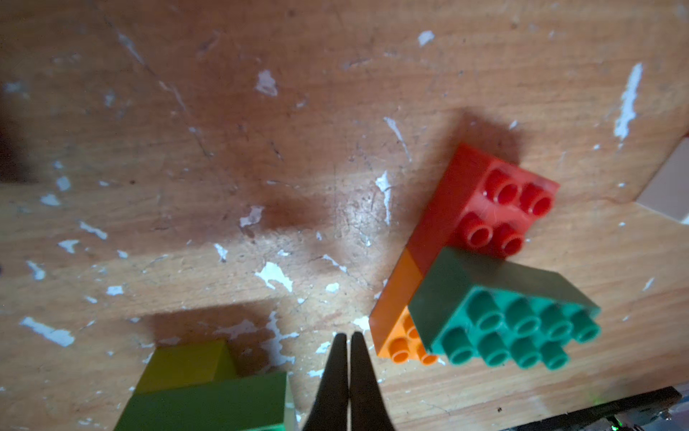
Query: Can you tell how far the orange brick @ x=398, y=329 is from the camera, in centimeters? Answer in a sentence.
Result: The orange brick @ x=398, y=329 is at a depth of 10.8 centimeters.
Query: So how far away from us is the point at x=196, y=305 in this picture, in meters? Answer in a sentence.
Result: The range from the camera to the point at x=196, y=305 is 0.108 meters.
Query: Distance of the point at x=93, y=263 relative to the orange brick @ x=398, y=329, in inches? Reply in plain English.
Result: Straight-line distance, the orange brick @ x=398, y=329 to the point at x=93, y=263: 4.9 inches.
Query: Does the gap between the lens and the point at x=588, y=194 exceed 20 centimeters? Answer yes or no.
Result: No
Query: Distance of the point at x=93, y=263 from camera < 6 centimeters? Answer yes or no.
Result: No
